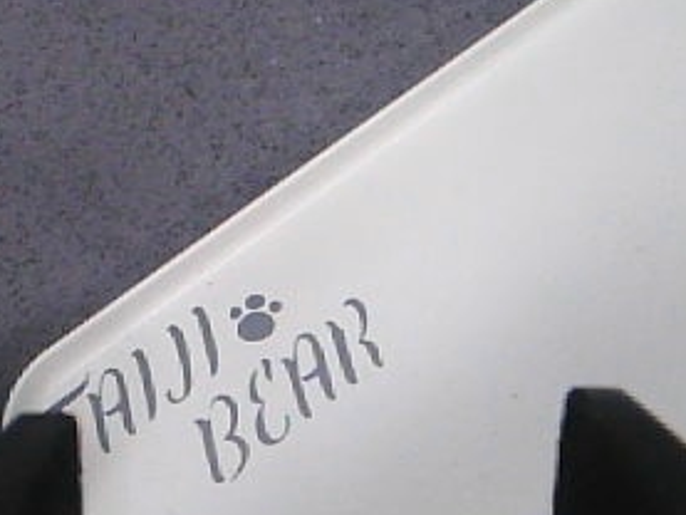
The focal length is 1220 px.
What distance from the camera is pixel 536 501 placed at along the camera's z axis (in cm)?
43.8

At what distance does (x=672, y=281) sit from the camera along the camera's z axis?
45.8cm

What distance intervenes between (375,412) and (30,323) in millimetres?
154

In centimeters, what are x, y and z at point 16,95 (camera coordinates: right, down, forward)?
(-15.2, -7.6, 56.6)

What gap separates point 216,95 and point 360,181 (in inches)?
3.37

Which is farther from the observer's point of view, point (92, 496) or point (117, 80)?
point (117, 80)

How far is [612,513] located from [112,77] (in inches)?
18.98

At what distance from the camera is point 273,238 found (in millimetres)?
498

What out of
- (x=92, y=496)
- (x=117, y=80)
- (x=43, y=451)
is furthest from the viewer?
(x=117, y=80)

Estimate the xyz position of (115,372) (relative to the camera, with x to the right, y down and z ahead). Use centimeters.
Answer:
(-9.1, 4.6, 49.1)

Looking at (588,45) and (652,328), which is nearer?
(652,328)

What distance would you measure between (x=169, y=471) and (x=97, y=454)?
31mm

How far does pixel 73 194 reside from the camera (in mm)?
536

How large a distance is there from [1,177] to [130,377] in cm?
12.4

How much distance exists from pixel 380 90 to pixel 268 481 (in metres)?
0.172

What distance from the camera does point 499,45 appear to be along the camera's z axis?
507mm

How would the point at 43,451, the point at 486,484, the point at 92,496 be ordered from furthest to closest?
the point at 92,496, the point at 486,484, the point at 43,451

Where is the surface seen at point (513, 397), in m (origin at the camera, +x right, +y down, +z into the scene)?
(0.062, 0.051, 0.454)

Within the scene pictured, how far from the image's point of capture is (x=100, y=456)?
18.84 inches

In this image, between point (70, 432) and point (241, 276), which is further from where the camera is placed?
point (241, 276)

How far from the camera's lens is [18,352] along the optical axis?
509 mm

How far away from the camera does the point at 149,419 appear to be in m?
0.480

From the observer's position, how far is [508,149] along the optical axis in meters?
0.491
